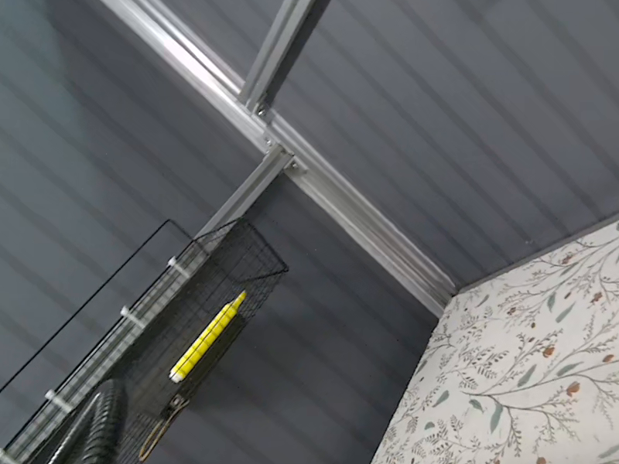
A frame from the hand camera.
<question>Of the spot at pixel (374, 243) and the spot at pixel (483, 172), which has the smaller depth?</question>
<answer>The spot at pixel (483, 172)</answer>
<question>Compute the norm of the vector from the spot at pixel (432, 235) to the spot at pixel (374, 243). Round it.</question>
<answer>10 centimetres</answer>
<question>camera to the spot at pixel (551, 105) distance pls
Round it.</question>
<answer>61 centimetres</answer>
